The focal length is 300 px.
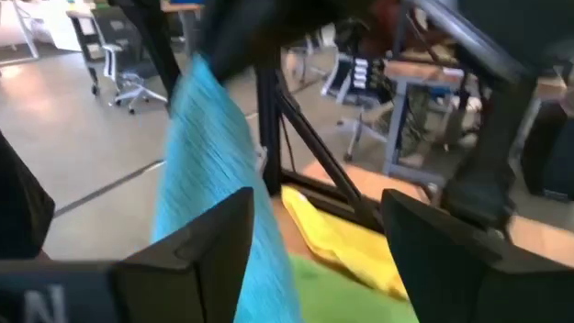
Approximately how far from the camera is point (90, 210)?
2.00 metres

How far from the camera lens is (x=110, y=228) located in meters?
1.85

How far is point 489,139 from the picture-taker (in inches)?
13.79

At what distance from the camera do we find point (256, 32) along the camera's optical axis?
112mm

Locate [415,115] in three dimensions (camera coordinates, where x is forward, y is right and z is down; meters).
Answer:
(2.287, 0.991, -0.357)

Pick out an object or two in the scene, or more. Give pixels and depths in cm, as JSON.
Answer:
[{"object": "hanging teal cloth", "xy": [210, 170], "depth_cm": 13.8}]

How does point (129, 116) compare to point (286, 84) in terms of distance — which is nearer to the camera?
point (286, 84)

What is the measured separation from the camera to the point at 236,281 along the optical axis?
0.10m

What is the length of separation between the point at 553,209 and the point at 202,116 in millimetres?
2459

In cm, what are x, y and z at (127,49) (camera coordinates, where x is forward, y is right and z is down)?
(347.8, -188.5, -132.6)

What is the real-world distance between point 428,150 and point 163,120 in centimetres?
269.5

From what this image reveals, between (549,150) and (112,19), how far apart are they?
426.9 centimetres

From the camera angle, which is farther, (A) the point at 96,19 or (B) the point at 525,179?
(A) the point at 96,19

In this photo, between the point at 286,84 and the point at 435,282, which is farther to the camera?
the point at 286,84

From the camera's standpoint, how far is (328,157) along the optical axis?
0.56 meters

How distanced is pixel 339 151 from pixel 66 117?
3110 mm

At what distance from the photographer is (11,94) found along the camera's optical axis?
3925 mm

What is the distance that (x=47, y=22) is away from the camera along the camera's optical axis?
165.59 inches
